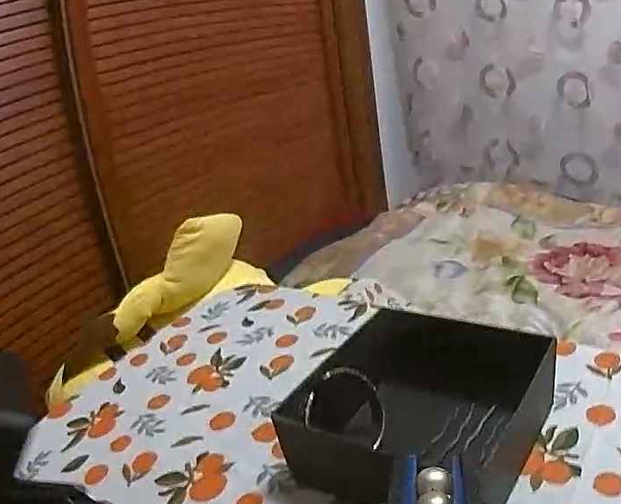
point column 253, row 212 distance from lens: 49.2 in
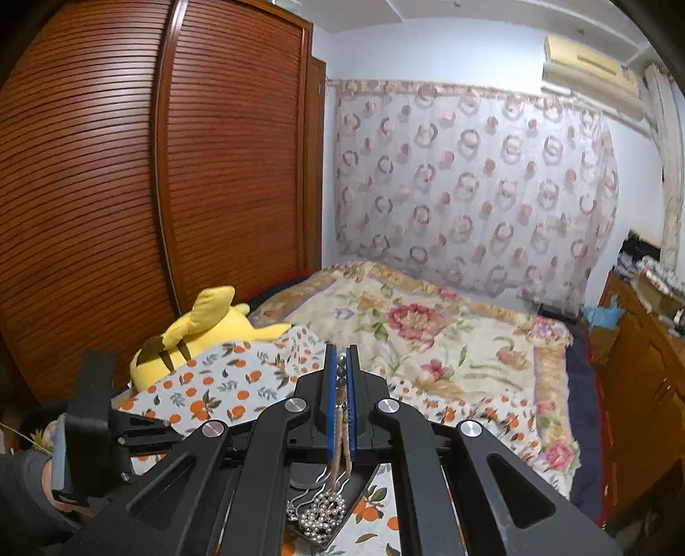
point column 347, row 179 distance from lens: 83.2 in
